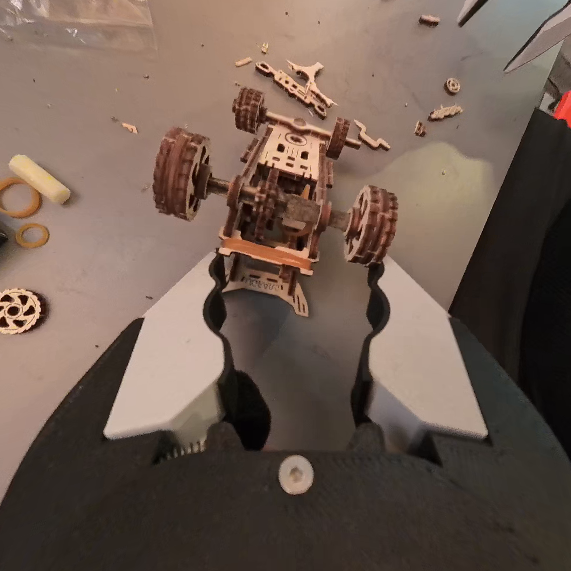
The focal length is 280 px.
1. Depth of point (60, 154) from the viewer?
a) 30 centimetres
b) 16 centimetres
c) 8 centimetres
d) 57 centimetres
b) 16 centimetres
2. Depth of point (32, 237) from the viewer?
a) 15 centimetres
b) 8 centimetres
a) 15 centimetres
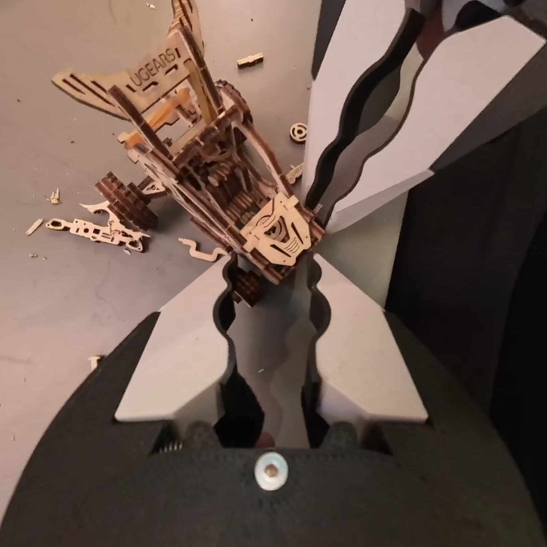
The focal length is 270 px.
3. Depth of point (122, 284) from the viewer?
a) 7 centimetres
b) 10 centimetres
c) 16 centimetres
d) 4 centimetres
c) 16 centimetres
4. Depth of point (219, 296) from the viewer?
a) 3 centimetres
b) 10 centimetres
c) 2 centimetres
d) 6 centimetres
b) 10 centimetres
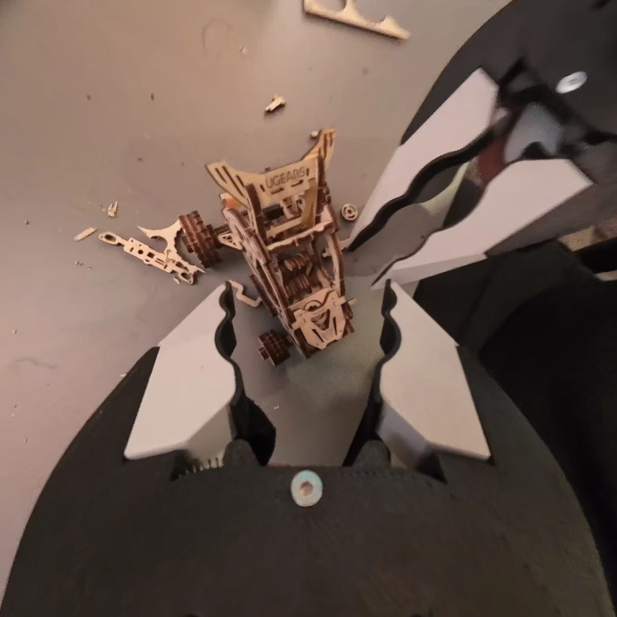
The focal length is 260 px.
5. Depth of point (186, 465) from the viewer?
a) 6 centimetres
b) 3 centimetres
a) 6 centimetres
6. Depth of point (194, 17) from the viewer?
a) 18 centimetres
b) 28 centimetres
a) 18 centimetres
